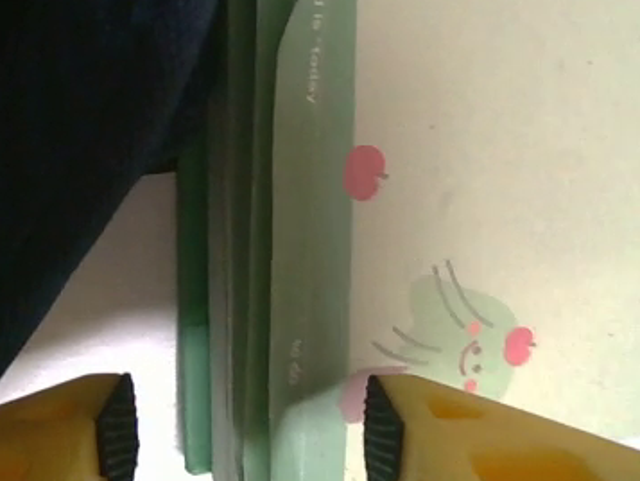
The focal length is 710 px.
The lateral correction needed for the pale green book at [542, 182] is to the right.
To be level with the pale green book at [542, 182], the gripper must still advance three centimetres.
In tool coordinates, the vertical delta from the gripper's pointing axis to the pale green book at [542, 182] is two centimetres up.
